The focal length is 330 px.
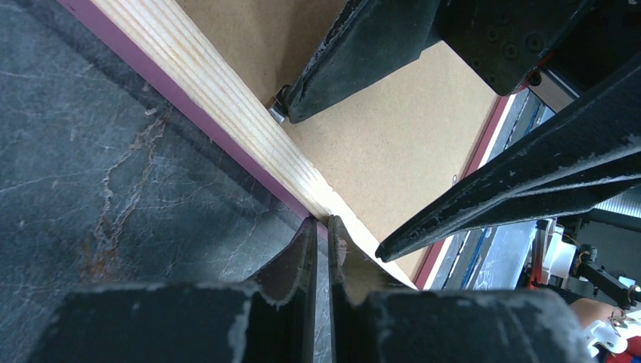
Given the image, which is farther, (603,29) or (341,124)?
(341,124)

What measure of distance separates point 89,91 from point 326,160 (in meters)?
0.095

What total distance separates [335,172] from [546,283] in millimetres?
1212

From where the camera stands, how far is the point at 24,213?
8.3 cm

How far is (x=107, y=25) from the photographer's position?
0.080 m

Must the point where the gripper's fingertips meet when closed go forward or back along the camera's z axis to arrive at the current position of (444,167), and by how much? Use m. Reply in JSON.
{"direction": "forward", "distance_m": 0.107}

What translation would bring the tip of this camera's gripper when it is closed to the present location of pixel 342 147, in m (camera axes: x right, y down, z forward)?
(0.010, -0.036, 0.013)

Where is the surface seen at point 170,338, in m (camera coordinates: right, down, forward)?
(-0.015, 0.015, 0.031)

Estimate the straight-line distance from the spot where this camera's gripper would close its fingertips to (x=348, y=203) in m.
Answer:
0.031

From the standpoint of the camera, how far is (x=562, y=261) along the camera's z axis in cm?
101.8

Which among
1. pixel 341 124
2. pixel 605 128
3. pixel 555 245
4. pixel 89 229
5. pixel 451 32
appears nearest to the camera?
pixel 605 128

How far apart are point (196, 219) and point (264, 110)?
4.8 centimetres

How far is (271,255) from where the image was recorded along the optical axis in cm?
15.4

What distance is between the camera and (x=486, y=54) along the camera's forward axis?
5.06 inches

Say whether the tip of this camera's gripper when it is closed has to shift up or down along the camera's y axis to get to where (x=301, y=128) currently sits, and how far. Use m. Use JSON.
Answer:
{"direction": "up", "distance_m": 0.042}

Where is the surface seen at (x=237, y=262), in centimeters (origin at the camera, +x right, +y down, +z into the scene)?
(-3.8, 3.4, 14.0)

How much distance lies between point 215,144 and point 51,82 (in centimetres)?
4.8

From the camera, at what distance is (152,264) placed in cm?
11.2

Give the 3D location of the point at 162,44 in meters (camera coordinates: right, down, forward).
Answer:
(-0.042, -0.036, 0.084)

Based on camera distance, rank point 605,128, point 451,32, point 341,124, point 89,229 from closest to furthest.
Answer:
point 605,128, point 89,229, point 451,32, point 341,124

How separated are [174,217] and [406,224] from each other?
0.079 m

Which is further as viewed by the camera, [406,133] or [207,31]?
[406,133]

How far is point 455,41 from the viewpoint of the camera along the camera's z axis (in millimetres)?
138

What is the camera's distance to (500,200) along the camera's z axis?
0.081 metres

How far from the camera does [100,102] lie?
9.0cm

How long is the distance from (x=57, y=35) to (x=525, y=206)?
0.145m

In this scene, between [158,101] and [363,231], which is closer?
[158,101]
